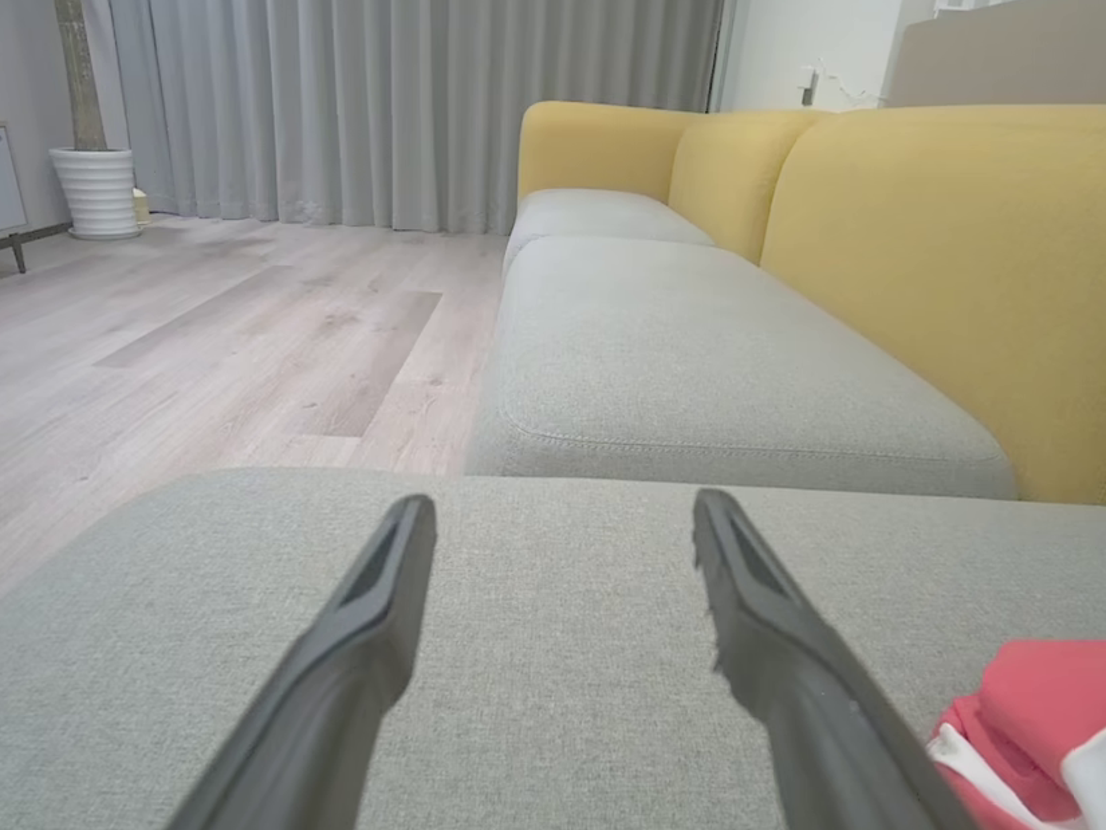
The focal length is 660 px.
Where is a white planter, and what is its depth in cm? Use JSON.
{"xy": [97, 177], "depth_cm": 278.1}
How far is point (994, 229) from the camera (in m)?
0.784
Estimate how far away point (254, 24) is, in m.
3.214
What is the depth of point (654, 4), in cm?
323.1
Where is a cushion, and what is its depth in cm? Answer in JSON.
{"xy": [674, 376], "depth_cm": 70.8}
